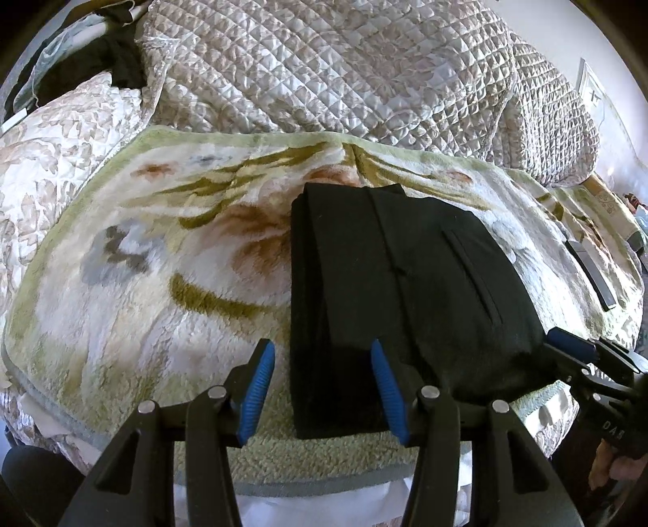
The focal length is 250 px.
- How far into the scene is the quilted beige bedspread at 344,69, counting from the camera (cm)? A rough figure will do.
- ~36 cm
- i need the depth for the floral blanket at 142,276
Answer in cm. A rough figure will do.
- ~16 cm
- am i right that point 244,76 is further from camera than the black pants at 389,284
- Yes
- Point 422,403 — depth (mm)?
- ~68 mm
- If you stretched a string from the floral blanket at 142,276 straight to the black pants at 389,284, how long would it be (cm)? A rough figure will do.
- ~18 cm
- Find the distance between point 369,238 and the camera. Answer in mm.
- ~169 mm
